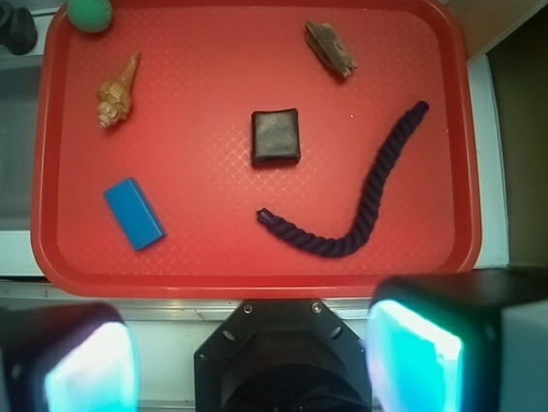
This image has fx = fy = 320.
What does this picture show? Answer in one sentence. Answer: A red tray seen from above holds a seashell, a blue block, a dark square block, a piece of wood, a dark twisted rope and a green ball, with black gripper parts at the bottom edge.
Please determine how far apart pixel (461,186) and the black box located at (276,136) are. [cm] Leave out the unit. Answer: 18.3
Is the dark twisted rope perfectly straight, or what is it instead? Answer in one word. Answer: Curved
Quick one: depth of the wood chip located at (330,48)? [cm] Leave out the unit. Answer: 30.8
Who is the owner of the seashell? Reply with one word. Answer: Unknown
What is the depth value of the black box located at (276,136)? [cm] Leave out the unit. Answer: 29.4
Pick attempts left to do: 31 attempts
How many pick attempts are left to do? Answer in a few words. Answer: 31 attempts
